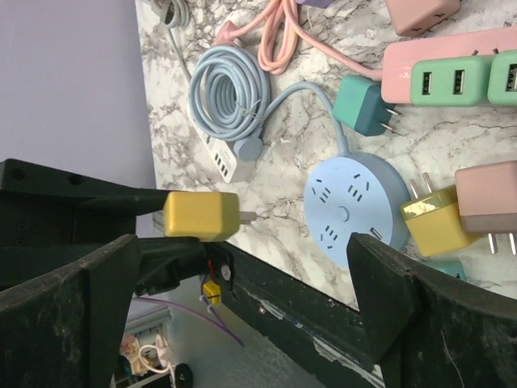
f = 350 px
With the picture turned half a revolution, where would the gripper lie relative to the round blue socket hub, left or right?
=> right
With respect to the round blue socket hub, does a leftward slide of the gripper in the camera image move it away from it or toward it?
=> away from it
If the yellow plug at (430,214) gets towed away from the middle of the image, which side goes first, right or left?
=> right
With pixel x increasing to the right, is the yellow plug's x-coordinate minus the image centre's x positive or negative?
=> positive
